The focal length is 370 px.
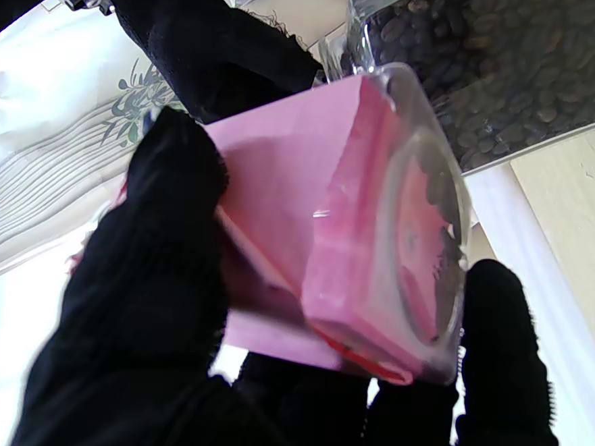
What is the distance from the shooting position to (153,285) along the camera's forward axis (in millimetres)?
61

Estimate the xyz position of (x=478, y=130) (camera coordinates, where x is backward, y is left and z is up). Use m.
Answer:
(-0.164, -0.082, 0.042)

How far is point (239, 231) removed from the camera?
85 millimetres

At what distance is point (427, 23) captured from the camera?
15.6 cm

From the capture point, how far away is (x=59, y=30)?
1.059 meters

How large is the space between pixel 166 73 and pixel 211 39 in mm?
36

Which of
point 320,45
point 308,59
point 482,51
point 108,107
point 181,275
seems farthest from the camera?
point 108,107

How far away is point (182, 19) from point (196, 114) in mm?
49

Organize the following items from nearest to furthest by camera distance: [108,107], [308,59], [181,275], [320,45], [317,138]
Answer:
[181,275] < [317,138] < [308,59] < [320,45] < [108,107]

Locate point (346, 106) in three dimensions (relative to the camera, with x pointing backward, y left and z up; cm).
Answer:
(-8.4, -1.1, 2.6)

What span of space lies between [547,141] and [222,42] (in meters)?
0.168

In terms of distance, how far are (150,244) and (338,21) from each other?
2.202 ft

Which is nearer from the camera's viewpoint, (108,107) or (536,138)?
(536,138)

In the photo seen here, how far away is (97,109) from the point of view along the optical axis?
0.817 metres

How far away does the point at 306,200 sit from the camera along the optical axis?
8.0 centimetres

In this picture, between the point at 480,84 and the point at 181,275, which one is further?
the point at 480,84

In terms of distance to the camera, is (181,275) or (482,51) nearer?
(181,275)

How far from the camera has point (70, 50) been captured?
98.5 centimetres

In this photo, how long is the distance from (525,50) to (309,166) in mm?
123

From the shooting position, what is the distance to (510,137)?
16.5cm

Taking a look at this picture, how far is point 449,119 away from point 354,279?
12.2 centimetres

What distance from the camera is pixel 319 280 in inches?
2.76

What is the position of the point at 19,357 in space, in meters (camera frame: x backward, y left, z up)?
(-0.714, 0.533, -0.260)
